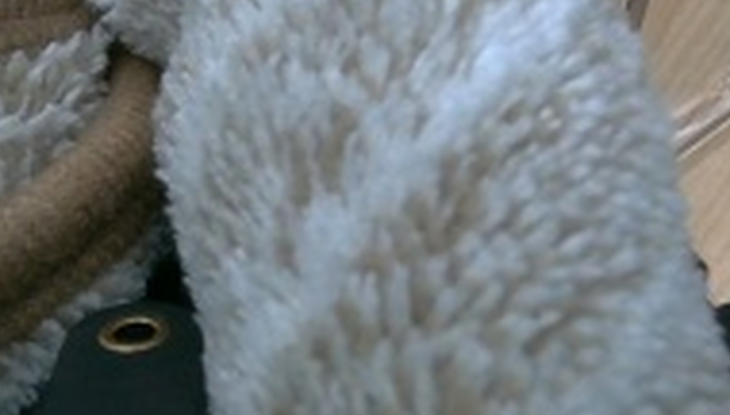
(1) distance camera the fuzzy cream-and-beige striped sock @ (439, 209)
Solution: 6.6 centimetres.
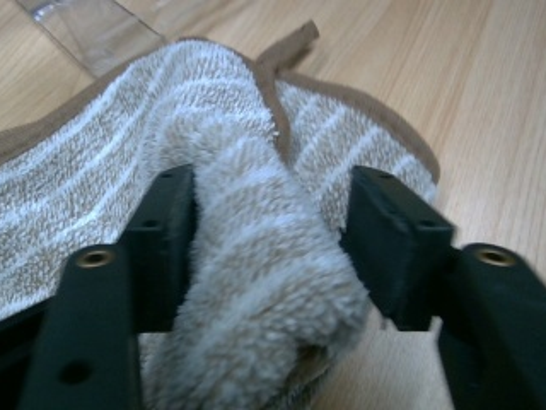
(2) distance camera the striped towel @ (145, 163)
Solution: 10.6 centimetres.
